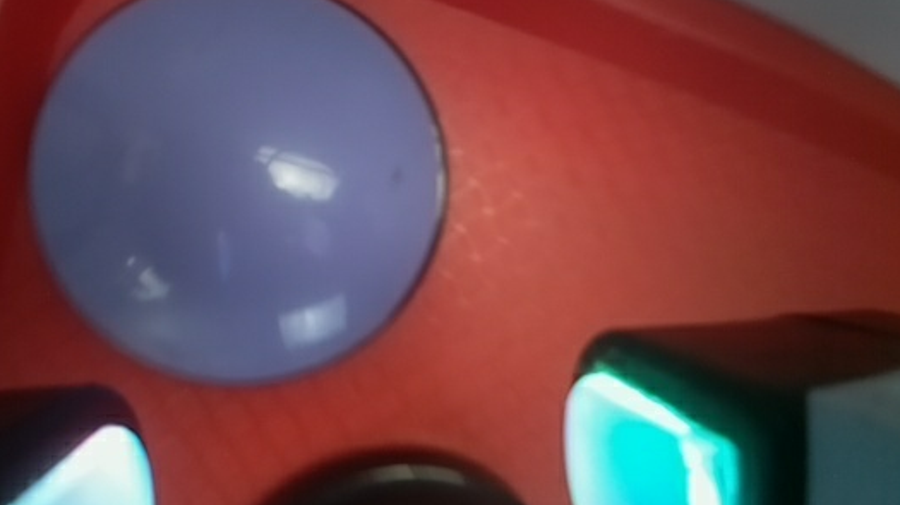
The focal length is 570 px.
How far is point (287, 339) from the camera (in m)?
0.101
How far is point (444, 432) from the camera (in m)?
0.143
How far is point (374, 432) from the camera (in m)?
0.140
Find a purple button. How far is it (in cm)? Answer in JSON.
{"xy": [237, 177], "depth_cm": 9.6}
